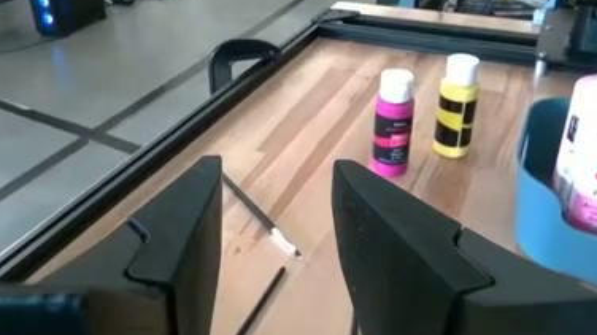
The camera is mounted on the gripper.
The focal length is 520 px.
Q1. How far am I from the yellow jar at (454,107), measured at the fingertips in m?
A1. 0.418 meters

Q2. Gripper needs to go left or right to reach the pink jar at (396,123)?
A2. right

Q3. how far ahead of the gripper tips is the pink jar at (396,123) along its axis
Answer in m.
A3. 0.327 meters

